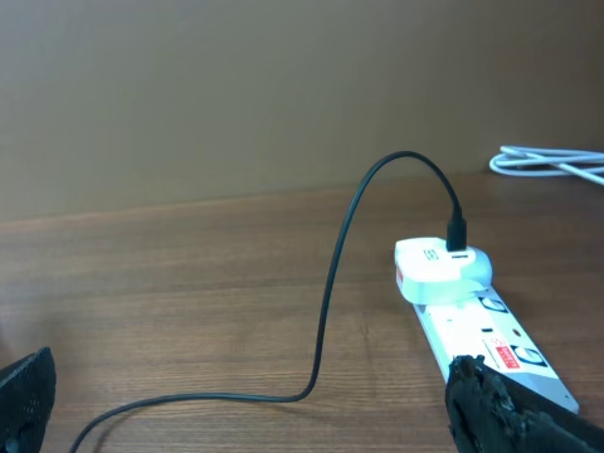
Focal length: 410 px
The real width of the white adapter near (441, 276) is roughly 3 inches.
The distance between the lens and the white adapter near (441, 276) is 13 inches.
